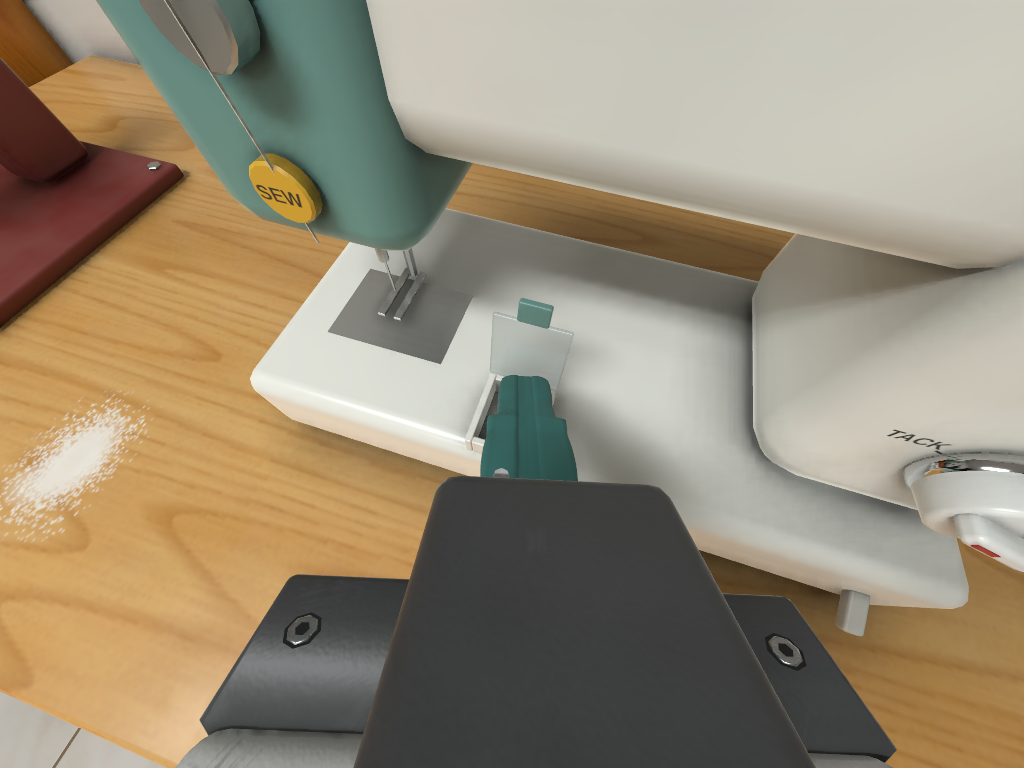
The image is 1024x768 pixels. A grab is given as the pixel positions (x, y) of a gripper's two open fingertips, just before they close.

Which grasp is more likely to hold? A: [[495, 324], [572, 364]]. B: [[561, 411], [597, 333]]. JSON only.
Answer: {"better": "A", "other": "misses"}

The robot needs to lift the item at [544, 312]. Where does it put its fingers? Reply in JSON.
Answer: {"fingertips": [[470, 338], [593, 349]]}

